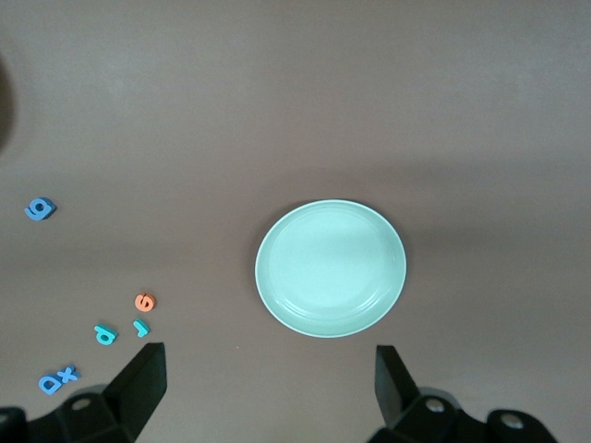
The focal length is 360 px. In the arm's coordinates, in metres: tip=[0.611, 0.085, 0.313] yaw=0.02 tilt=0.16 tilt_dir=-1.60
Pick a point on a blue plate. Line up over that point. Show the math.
Blue plate: at (331, 265)
Where the gripper would land: (288, 203)
Offset right in the picture ≈ 0.056 m
Offset up in the picture ≈ -0.087 m
Picture right, in the arm's axes = (cos(yaw), sin(yaw)) = (cos(0.02), sin(0.02)) = (1.000, 0.020)
Picture up, in the arm's axes = (-sin(yaw), cos(yaw)) = (-0.020, 1.000)
Move = offset right × picture right + offset up × picture up = 0.056 × (1.000, 0.020) + (-0.087) × (-0.020, 1.000) = (0.058, -0.086) m
New position = tip + move = (0.611, 0.085) + (0.058, -0.086) = (0.669, -0.001) m
Length of the move = √(0.058² + (-0.086)²) = 0.104 m
Already lined up (within 0.02 m)? 0.104 ≥ 0.02, so no
